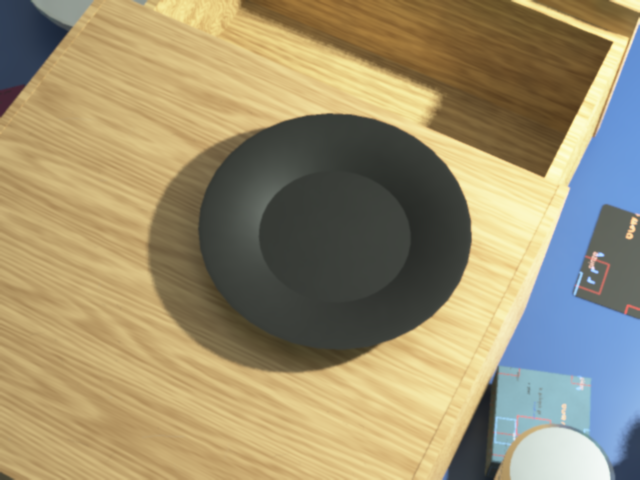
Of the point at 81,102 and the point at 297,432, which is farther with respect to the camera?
the point at 81,102

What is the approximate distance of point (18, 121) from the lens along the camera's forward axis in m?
0.790

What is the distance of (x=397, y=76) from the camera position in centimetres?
101.2

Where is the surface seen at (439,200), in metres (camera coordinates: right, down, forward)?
(0.071, -0.024, 0.754)

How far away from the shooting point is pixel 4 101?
967mm

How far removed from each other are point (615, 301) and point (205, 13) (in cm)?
38.0

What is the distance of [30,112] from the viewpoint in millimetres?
793

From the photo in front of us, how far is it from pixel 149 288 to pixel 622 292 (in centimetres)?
37.6

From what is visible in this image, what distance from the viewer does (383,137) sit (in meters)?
0.775

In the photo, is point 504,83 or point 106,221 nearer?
point 106,221

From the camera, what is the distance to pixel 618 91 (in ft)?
3.352

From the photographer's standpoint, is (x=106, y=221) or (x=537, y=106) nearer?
(x=106, y=221)

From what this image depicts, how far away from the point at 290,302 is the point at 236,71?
0.175 metres

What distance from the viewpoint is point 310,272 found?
737 millimetres

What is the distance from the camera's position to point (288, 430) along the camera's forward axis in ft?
2.272

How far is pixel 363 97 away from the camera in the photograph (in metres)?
1.001

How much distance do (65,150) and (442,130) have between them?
1.076 feet

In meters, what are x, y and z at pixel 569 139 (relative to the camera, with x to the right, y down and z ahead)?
(0.166, -0.067, 0.839)

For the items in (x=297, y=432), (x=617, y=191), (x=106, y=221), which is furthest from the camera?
(x=617, y=191)

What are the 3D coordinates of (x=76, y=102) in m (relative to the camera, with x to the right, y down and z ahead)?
(-0.154, -0.087, 0.798)

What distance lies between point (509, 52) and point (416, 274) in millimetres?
278

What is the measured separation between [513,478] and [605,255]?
269 millimetres

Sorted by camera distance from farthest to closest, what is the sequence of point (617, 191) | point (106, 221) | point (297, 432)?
point (617, 191) > point (106, 221) > point (297, 432)
